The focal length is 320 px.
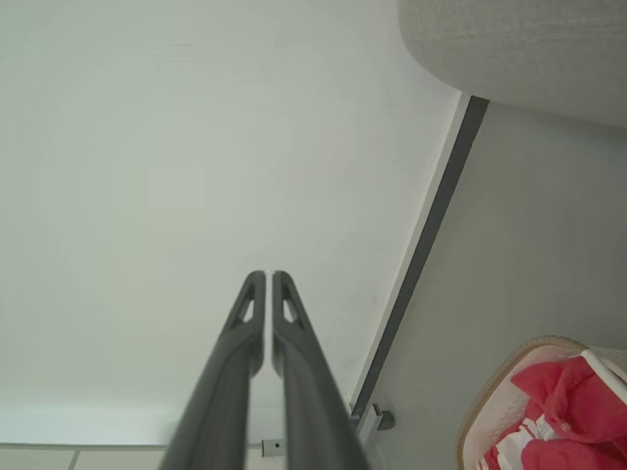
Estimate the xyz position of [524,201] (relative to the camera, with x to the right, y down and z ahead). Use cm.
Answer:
(36.7, -5.8, 60.6)

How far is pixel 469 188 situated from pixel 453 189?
46 millimetres

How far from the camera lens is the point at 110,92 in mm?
546

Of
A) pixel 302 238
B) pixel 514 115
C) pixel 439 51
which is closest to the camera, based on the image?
pixel 439 51

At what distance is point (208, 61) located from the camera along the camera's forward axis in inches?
22.06

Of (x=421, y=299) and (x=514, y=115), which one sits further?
(x=421, y=299)

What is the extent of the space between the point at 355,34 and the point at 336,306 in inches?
24.51

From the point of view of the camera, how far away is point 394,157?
72.0cm

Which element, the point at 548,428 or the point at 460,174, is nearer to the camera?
the point at 548,428

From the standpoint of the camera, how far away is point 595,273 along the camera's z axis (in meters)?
0.478

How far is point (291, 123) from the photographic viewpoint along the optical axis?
0.641 m

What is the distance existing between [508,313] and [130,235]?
2.558ft

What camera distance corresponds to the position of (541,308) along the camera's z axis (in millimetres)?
551

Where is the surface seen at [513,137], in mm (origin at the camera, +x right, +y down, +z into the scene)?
(364, -178, 639)

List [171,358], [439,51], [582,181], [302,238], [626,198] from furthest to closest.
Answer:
[171,358] → [302,238] → [582,181] → [626,198] → [439,51]

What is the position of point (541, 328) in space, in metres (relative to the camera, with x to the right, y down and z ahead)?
(0.370, 0.152, 0.547)

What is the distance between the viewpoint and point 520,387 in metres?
0.409

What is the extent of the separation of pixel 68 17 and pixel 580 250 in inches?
34.34

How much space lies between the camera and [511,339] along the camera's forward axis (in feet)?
1.972

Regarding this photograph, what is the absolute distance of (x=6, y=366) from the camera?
765mm

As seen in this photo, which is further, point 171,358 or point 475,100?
point 171,358

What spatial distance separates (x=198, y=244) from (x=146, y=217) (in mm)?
126

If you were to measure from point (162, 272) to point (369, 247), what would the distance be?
1.673 feet
